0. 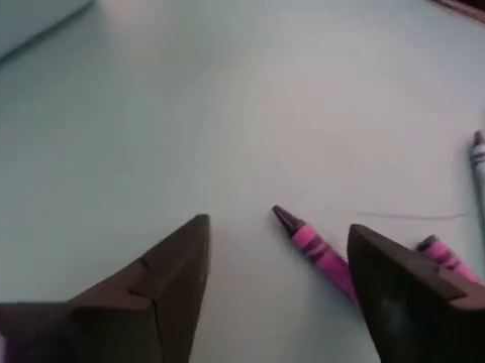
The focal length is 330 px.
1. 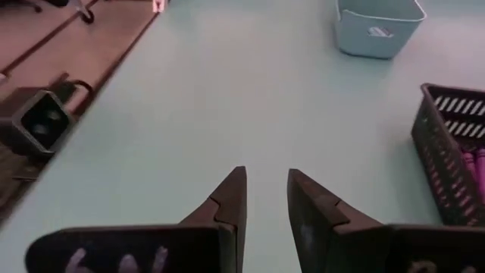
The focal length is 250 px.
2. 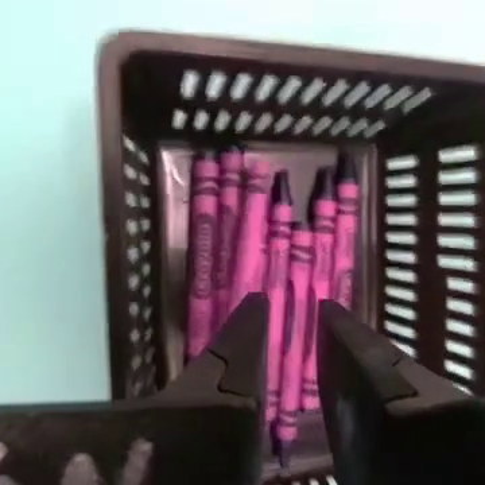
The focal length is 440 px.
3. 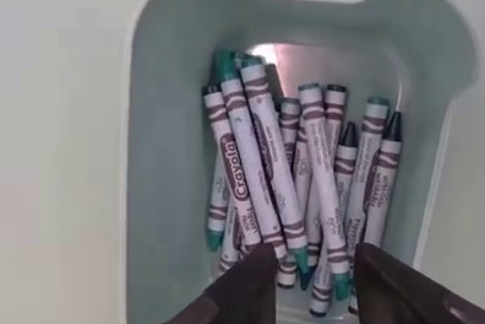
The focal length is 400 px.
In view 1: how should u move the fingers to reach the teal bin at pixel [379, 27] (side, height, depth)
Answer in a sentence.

Relative to the jaws and in their own frame, the teal bin at pixel [379, 27] is 6.5 in right, 3.1 in up and 10.2 in forward.

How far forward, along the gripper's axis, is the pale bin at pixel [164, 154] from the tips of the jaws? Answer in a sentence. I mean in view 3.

The axial distance from the jaws to the pale bin at pixel [164, 154] is 1.7 in.

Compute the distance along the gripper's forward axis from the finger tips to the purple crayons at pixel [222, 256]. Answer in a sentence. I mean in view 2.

Ignoring sideways offset, the purple crayons at pixel [222, 256] are ahead of the fingertips along the tool axis by 1.3 in.

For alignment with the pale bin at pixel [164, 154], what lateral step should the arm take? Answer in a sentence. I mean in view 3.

The left-right offset of the pale bin at pixel [164, 154] with respect to the end effector is 2.0 in left.

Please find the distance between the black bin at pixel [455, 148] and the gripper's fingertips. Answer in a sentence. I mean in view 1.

The gap from the gripper tips to the black bin at pixel [455, 148] is around 6.1 in.

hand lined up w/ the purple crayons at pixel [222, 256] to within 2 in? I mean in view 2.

Yep

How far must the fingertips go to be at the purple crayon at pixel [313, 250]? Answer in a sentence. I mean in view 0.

The purple crayon at pixel [313, 250] is located 0.4 in from the end effector's fingertips.

